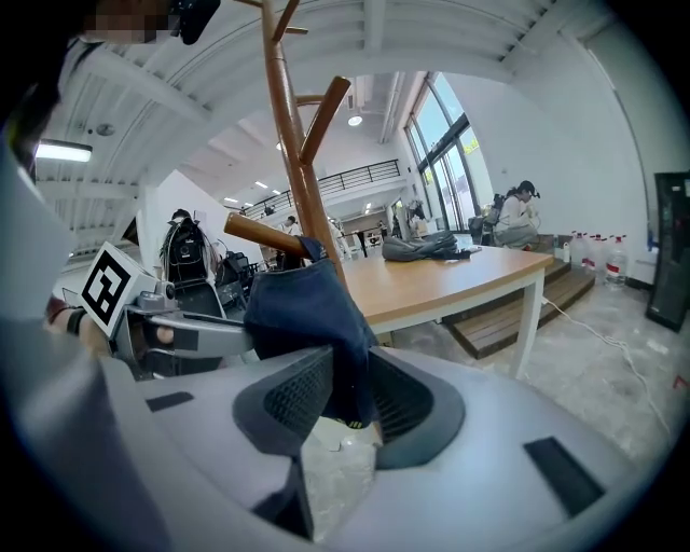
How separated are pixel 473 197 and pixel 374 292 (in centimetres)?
432.4

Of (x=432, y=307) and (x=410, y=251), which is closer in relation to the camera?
(x=432, y=307)

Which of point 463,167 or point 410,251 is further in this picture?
point 463,167

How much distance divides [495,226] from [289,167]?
2446 mm

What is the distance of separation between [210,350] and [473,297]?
494 mm

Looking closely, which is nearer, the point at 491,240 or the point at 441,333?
the point at 441,333

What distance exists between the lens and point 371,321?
0.382 metres

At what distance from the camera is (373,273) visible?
757 mm

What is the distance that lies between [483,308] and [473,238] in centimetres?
248.4

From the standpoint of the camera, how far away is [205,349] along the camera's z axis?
94mm

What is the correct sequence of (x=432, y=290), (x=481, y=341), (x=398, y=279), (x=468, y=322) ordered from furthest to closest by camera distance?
(x=468, y=322)
(x=481, y=341)
(x=398, y=279)
(x=432, y=290)

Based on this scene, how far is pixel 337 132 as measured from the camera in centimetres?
537.3

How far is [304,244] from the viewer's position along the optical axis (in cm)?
14.6

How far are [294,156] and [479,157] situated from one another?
14.305ft

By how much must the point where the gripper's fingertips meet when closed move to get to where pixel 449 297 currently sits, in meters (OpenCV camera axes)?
(0.252, 0.009, 0.244)

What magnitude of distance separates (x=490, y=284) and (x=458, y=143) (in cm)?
457.3

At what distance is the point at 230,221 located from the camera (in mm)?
105

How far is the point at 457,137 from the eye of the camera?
108.57 inches

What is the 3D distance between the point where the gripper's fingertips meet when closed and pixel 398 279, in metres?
0.501

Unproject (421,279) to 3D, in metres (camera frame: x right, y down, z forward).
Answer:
(0.243, 0.028, 0.506)

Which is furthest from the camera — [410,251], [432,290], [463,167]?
[463,167]

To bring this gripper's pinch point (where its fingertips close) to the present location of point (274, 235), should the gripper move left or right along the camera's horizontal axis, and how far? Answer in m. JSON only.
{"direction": "left", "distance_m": 0.055}

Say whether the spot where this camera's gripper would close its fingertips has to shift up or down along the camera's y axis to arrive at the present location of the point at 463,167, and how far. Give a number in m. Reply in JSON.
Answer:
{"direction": "up", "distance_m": 2.605}

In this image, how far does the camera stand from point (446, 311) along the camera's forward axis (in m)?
0.361

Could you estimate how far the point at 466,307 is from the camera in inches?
14.08

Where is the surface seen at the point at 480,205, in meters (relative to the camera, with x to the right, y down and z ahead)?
(3.125, -1.546, 3.031)

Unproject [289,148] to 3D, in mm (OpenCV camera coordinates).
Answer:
(-65, -141, 154)
